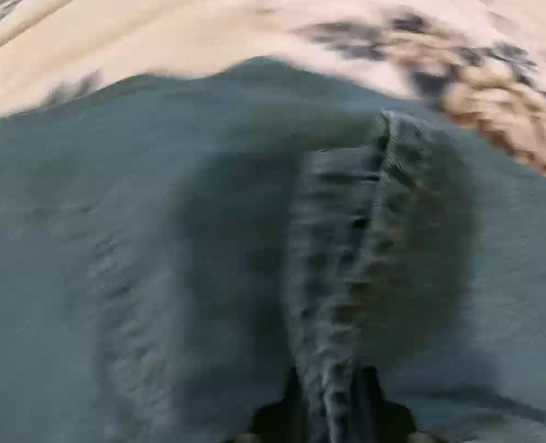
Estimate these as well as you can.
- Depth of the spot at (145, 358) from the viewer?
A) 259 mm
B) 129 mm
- B
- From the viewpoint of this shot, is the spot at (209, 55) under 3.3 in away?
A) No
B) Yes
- A
